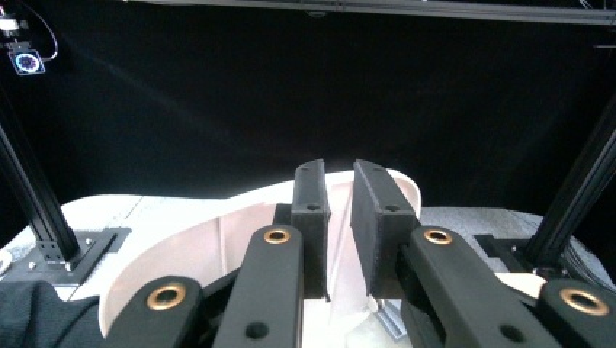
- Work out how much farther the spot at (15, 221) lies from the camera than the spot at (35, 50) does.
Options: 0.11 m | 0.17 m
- 0.17 m
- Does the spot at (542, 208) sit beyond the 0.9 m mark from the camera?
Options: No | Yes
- Yes
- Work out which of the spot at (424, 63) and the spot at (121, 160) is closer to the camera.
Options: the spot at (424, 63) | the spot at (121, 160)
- the spot at (424, 63)
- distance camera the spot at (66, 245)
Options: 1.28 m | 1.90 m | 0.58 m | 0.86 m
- 1.28 m
